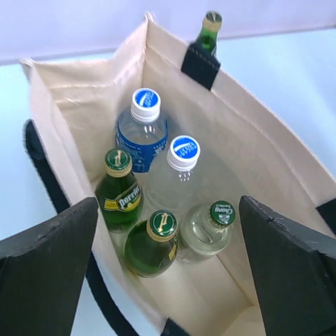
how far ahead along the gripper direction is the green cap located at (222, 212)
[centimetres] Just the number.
6.3
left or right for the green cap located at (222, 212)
right
